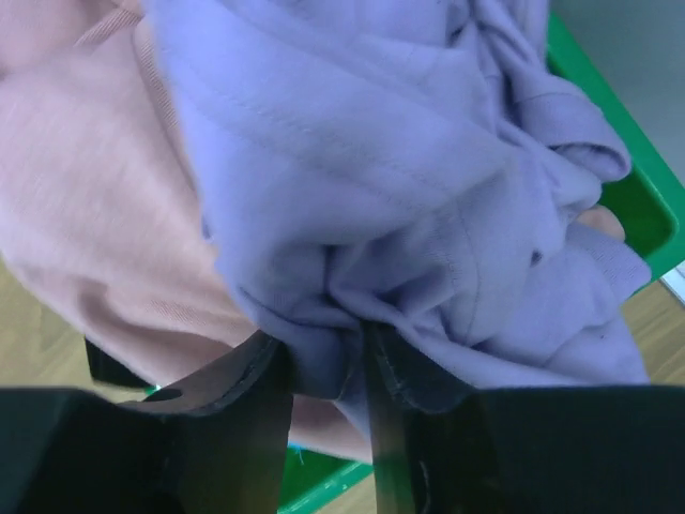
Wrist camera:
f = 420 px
Question: Point to the bin. It may not be in the frame, in which case answer "unknown".
Answer: <632, 203>

Question: What's the depth to the lavender shirt located at <407, 193>? (Unit: inches) Reply in plain English. It may not be in the frame, in which case answer "unknown".
Answer: Estimated at 3.9 inches.

Question: Give a pixel on a pink shirt, and its distance along the optical axis in inches. It may not be in the frame, in which case answer "unknown".
Answer: <96, 214>, 5.4 inches

Question: Point <542, 247>: more than 2.6 inches from the lens or not? Answer yes or no.
Answer: Yes.

Question: Point <553, 207> is how far from the camera? (Unit: inches) Reply in plain English.
Answer: About 5.4 inches from the camera.

